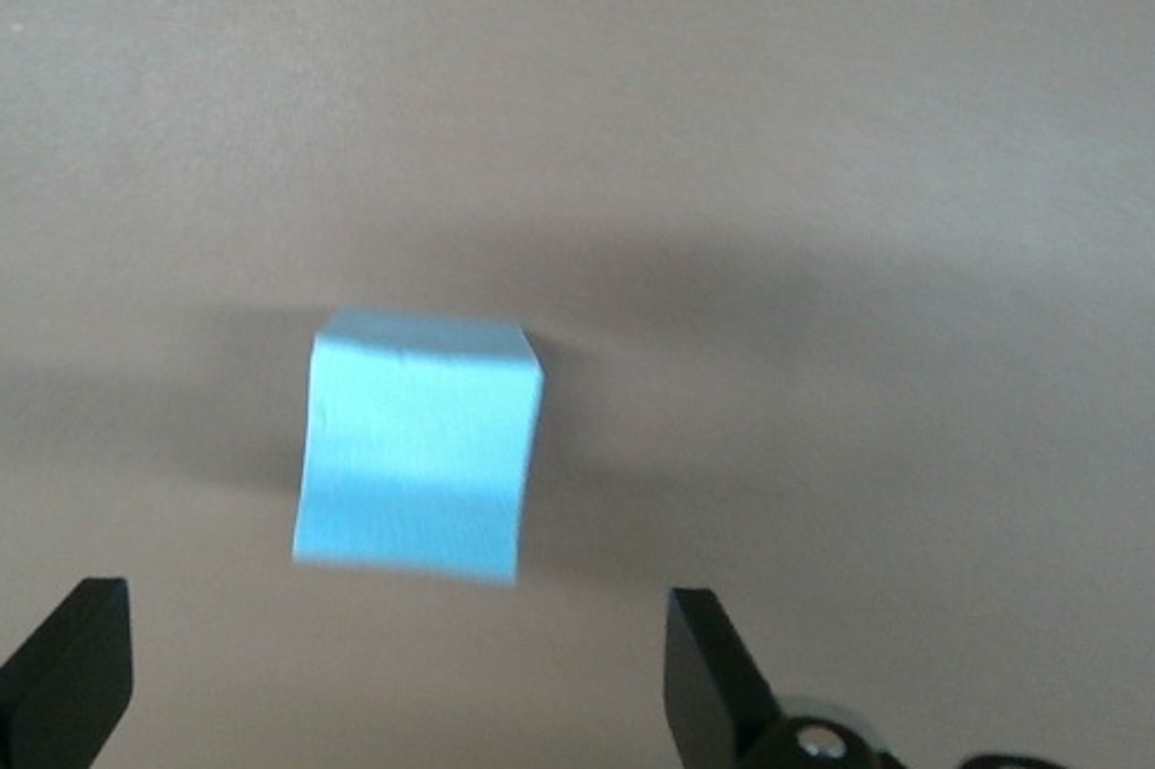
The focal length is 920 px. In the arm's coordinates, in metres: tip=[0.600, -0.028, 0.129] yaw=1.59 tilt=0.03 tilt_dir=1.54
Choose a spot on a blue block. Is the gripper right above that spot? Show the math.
Blue block: at (419, 403)
Going straight down, the gripper lands at: (408, 515)
Error right in the picture ≈ 0.004 m
Error up in the picture ≈ 0.029 m
Picture right, in the arm's axes = (cos(yaw), sin(yaw)) = (cos(1.59), sin(1.59)) = (-0.019, 1.000)
Picture up, in the arm's axes = (-sin(yaw), cos(yaw)) = (-1.000, -0.019)
Move = error right * picture right + error up * picture up = 0.004 * (-0.019, 1.000) + 0.029 * (-1.000, -0.019) = (-0.029, 0.003) m
New position = tip + move = (0.600, -0.028) + (-0.029, 0.003) = (0.571, -0.025) m
Length of the move = sqrt((-0.029)^2 + 0.003^2) = 0.029 m
Lined up (within 0.02 m)? 0.029 >= 0.02, so no
